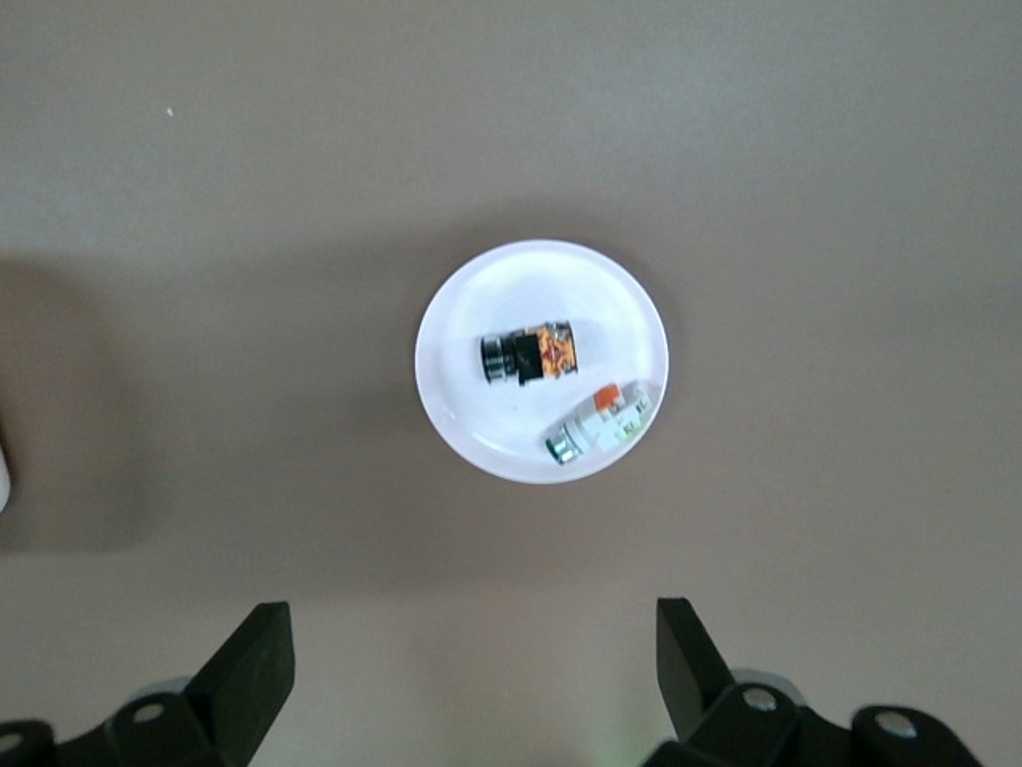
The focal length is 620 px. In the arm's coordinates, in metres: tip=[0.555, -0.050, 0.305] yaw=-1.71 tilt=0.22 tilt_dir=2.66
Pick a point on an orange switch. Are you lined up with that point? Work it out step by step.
Orange switch: pixel (532, 353)
Spot straight below the gripper: (524, 341)
Gap right in the picture ≈ 0.005 m
Gap up in the picture ≈ -0.008 m
Picture right, in the arm's axes = (cos(yaw), sin(yaw)) = (cos(-1.71), sin(-1.71)) = (-0.139, -0.990)
Picture up, in the arm's axes = (-sin(yaw), cos(yaw)) = (0.990, -0.139)
Move = gap right · picture right + gap up · picture up = 0.005 · (-0.139, -0.990) + (-0.008) · (0.990, -0.139) = (-0.009, -0.004) m
Goal = tip + move = (0.555, -0.050) + (-0.009, -0.004) = (0.546, -0.054) m
Distance to move = √((-0.009)² + (-0.004)²) = 0.010 m
Lined up (within 0.02 m)? 0.010 < 0.02, so yes
